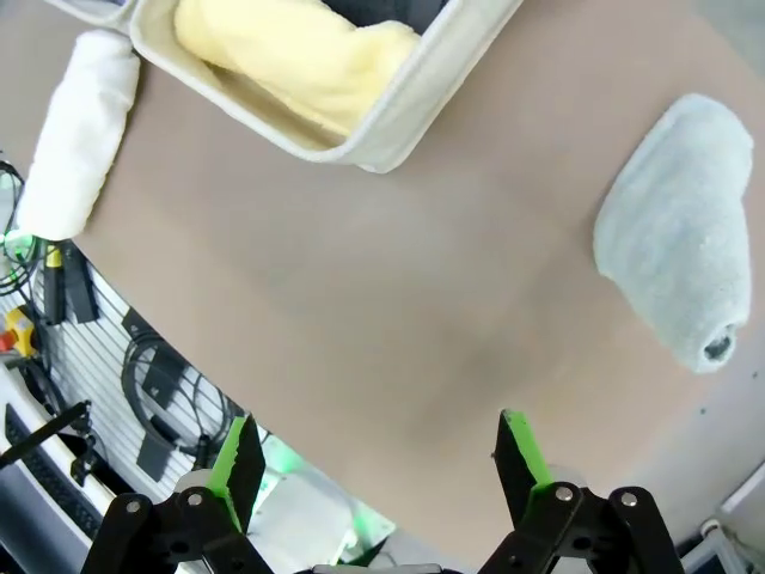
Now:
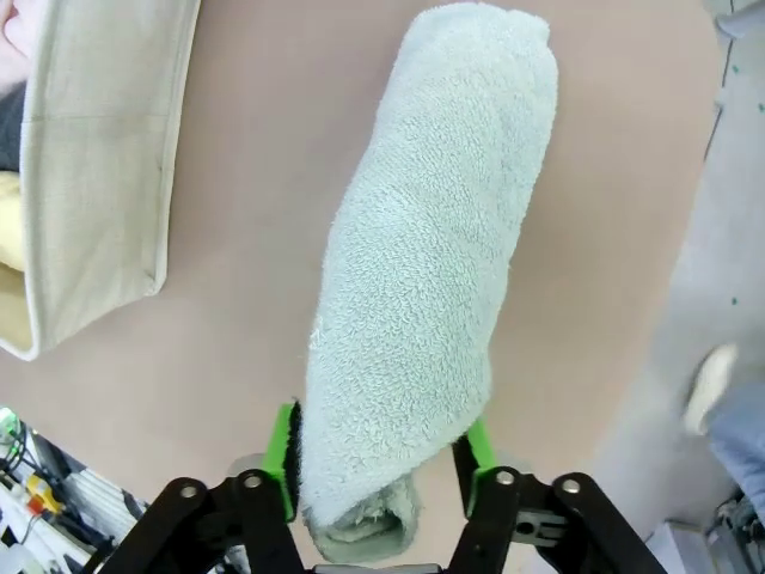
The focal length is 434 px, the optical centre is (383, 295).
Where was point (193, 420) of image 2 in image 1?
[335, 305]
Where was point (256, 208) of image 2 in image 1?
[517, 155]
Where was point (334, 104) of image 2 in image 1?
[609, 118]
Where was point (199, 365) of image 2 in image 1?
[381, 256]
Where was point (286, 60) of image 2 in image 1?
[588, 67]
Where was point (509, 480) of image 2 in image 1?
on the gripper
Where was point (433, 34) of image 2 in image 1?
[705, 119]
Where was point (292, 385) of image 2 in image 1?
[466, 306]
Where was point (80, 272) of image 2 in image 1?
[398, 119]
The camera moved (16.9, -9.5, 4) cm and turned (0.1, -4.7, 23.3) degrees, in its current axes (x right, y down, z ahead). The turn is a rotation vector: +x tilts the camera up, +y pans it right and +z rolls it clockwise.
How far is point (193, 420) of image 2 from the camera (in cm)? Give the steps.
Same point in image 1: (335, 305)
Lens distortion: too large to triangulate
Depth ~ 36.1 cm
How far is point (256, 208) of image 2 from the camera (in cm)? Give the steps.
Same point in image 1: (517, 155)
Lens distortion: too large to triangulate
Depth ~ 28.5 cm
